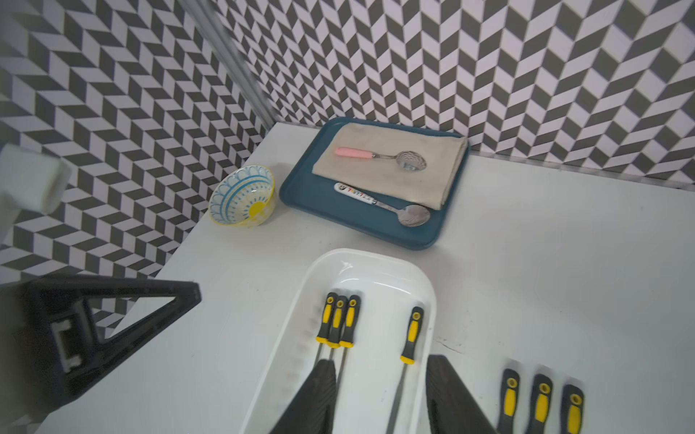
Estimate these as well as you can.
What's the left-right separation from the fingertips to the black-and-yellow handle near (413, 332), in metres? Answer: 0.057 metres right
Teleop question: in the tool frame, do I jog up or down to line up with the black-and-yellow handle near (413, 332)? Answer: down
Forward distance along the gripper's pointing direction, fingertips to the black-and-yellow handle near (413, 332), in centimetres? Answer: 15.0 centimetres
